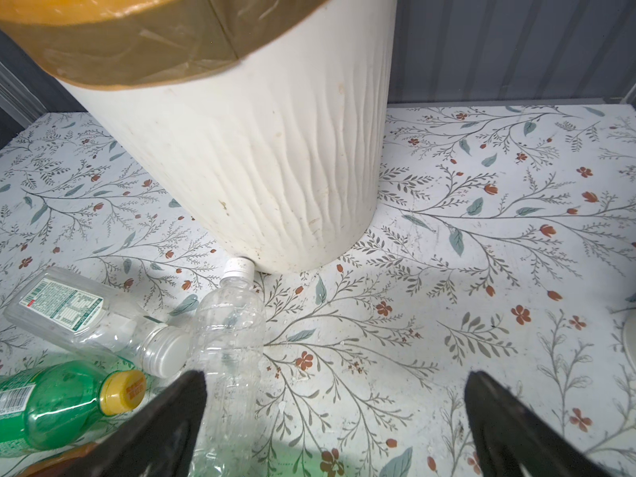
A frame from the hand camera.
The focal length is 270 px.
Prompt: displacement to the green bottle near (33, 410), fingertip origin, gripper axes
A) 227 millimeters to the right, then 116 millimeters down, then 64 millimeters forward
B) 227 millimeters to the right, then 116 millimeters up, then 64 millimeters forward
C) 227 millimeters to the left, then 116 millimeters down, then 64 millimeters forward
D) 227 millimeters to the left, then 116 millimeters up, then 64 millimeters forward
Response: C)

